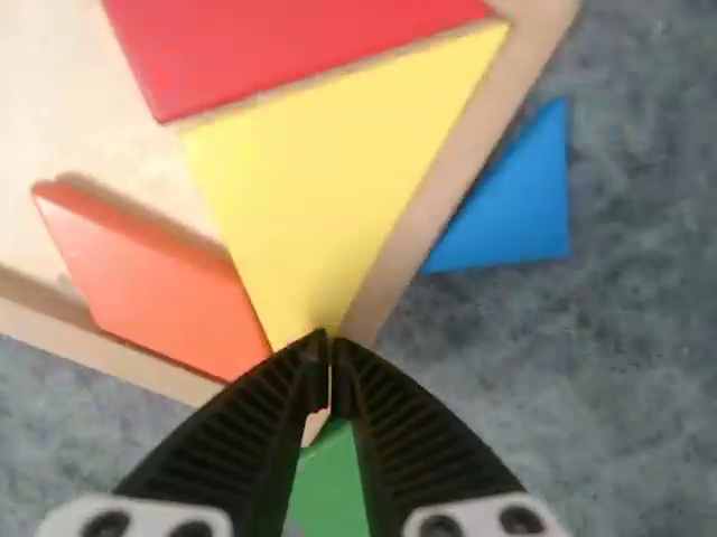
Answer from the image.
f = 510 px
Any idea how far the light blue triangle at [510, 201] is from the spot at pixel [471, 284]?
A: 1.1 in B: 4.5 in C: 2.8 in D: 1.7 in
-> A
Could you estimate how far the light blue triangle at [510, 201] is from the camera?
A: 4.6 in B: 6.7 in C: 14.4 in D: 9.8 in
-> A
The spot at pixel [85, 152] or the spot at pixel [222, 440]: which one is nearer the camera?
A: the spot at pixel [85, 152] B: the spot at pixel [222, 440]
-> B
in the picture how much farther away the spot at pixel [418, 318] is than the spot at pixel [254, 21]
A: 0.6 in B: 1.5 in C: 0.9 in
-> B
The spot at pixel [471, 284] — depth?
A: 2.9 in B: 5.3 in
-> B
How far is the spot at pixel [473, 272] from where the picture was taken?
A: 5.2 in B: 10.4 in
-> A
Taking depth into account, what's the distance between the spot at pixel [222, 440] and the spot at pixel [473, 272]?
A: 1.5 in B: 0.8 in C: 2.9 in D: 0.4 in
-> C
